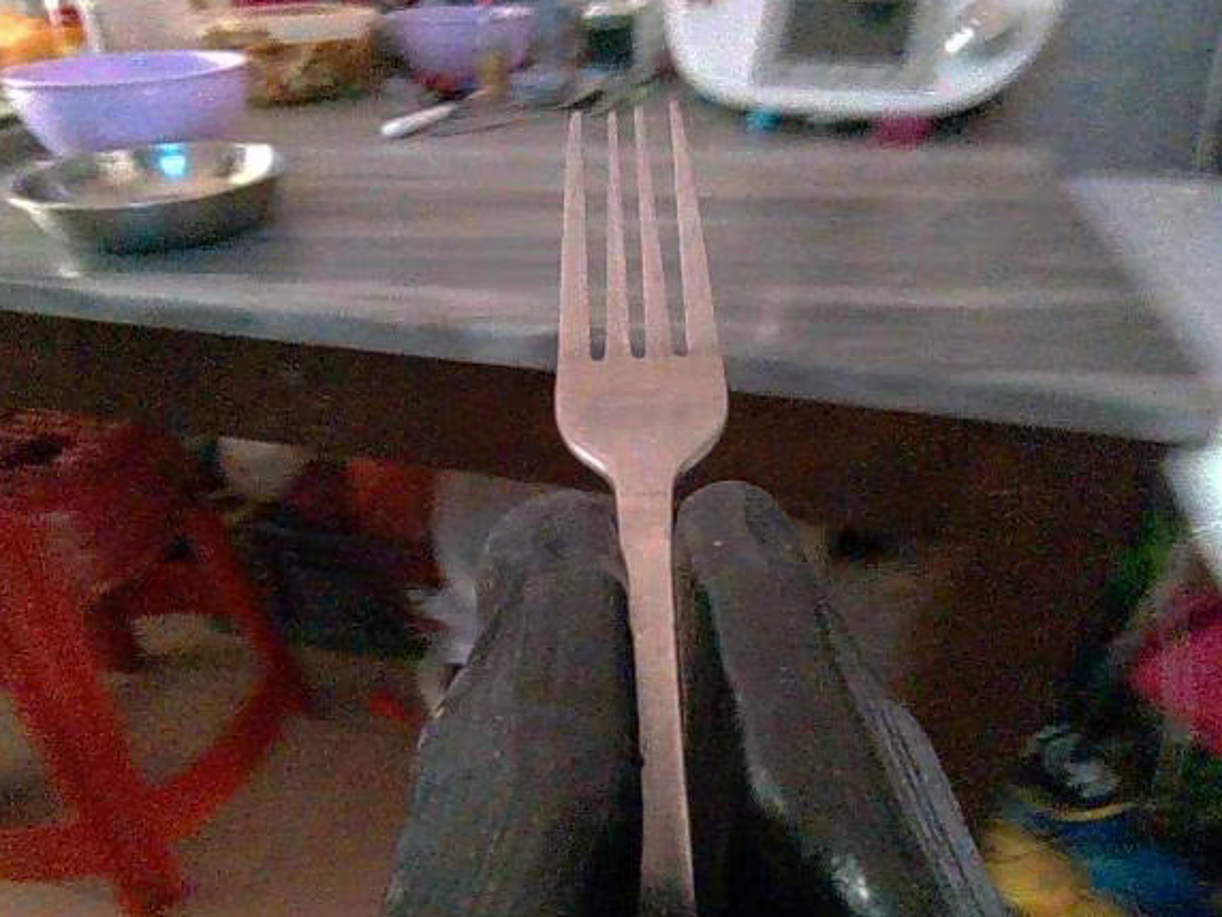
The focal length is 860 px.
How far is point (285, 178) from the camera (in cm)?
52.2
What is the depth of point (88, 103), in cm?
47.2
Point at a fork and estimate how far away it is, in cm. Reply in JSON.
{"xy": [639, 417], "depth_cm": 11.9}
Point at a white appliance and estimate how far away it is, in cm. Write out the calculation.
Pixel: (838, 50)
Edge pixels: (671, 50), (1039, 50)
Size in pixels = 1039 − 671 = 368 px
Physical size ≈ 25.1 cm
Depth = focal length × physical size ÷ size in pixels = 860 × 25.1 ÷ 368 = 58.7 cm
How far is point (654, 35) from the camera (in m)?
0.807
